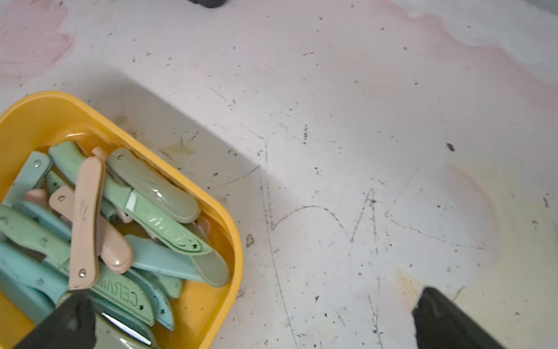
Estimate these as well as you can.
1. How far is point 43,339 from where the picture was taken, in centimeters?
7.7
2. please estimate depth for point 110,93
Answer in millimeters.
339
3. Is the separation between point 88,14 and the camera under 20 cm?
Nope.
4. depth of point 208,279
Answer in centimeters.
28.7
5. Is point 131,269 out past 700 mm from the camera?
Nope.
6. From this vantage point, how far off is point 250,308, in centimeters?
30.9
